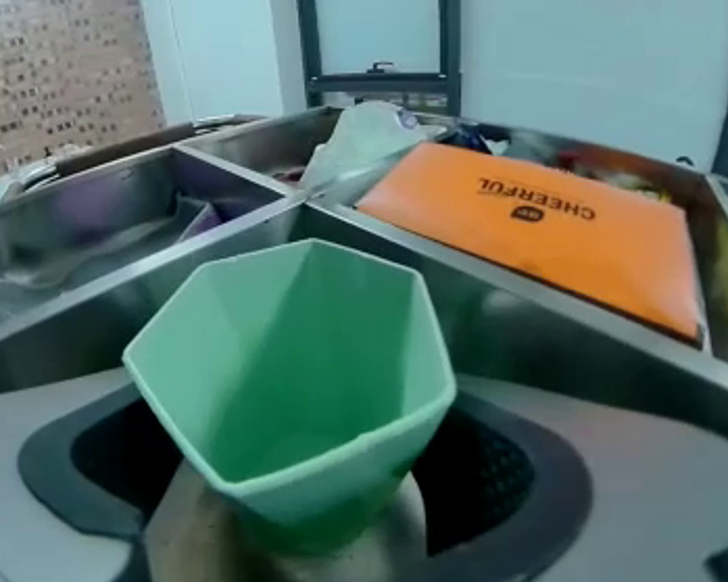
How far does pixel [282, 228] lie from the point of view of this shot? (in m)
0.152 metres
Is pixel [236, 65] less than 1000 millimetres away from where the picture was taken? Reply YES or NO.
NO
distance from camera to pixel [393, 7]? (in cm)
134.1 centimetres
